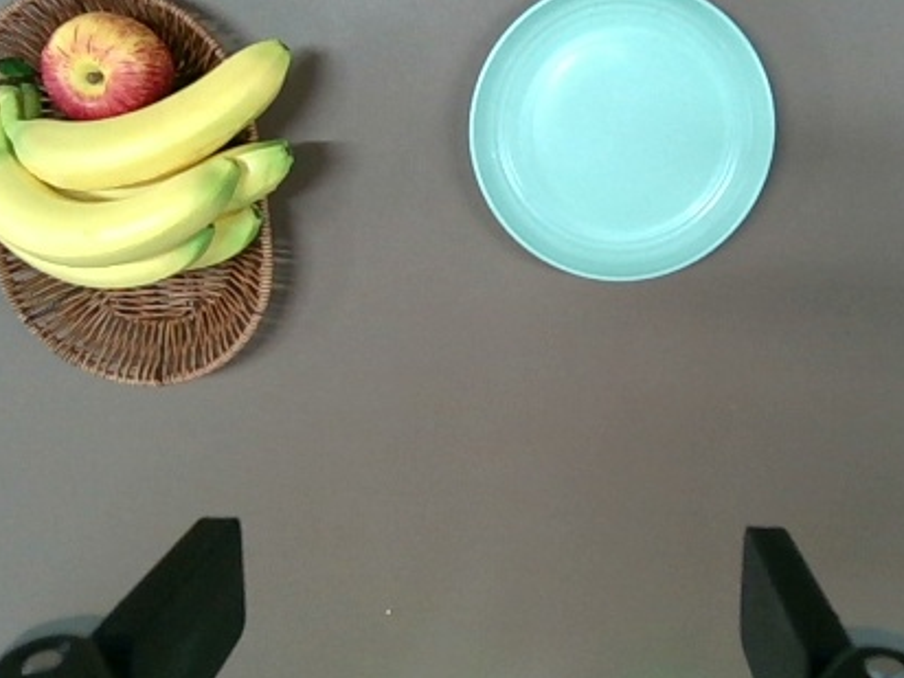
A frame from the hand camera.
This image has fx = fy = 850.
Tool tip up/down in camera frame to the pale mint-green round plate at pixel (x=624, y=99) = up
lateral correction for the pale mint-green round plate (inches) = 2.4 right
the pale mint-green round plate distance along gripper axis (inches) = 16.5
